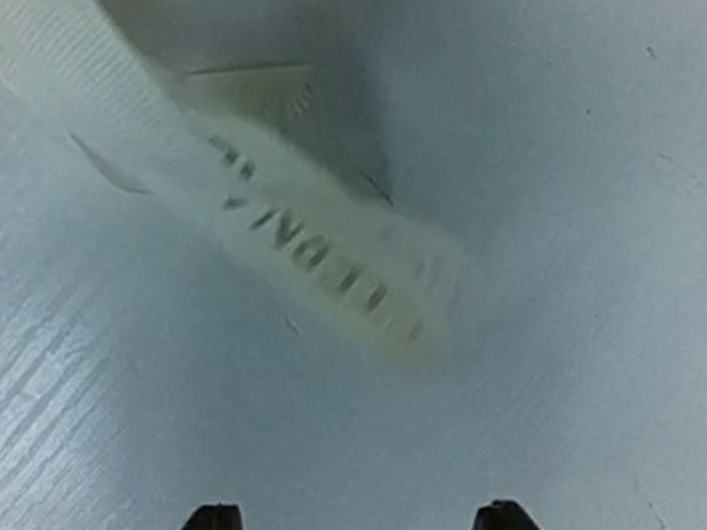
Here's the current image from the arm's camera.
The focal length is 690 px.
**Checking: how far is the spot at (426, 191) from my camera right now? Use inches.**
5.6 in

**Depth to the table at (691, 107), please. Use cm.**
15.6 cm

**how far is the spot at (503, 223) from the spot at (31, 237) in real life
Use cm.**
9.7 cm

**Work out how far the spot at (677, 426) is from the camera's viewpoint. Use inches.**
6.4 in

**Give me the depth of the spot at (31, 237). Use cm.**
12.4 cm

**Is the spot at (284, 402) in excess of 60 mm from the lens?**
yes

